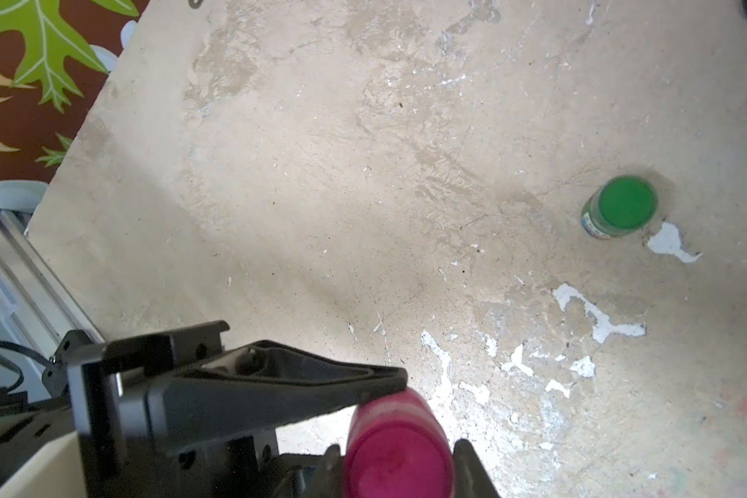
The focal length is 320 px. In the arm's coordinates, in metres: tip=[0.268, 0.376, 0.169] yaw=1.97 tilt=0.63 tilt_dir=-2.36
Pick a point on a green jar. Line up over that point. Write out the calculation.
Green jar: pixel (621, 207)
Spot straight below the gripper: (395, 460)
Error right in the picture ≈ 0.111 m
Error up in the picture ≈ 0.105 m
Picture right, in the arm's axes = (cos(yaw), sin(yaw)) = (cos(1.97), sin(1.97)) = (-0.389, 0.921)
Picture up, in the arm's axes = (-sin(yaw), cos(yaw)) = (-0.921, -0.389)
Move = error right × picture right + error up × picture up = 0.111 × (-0.389, 0.921) + 0.105 × (-0.921, -0.389) = (-0.140, 0.061) m
Goal = tip + move = (0.268, 0.376) + (-0.140, 0.061) = (0.128, 0.437) m
Distance to move = √((-0.140)² + 0.061²) = 0.153 m
Lined up before moving (within 0.02 m)? 0.153 ≥ 0.02, so no
